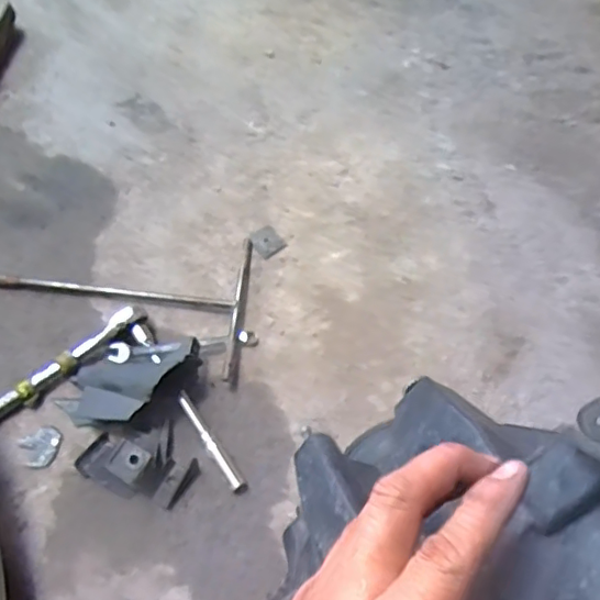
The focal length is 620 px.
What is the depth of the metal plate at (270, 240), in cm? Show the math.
Endpoints: (259, 229), (275, 254)
True size: about 3.6 cm
Size in the image = sqrt((275 - 259)^2 + (254 - 229)^2) = 30 px
Depth = focal length * true size / size in the image = 620 * 3.6 / 30 = 74.4 cm
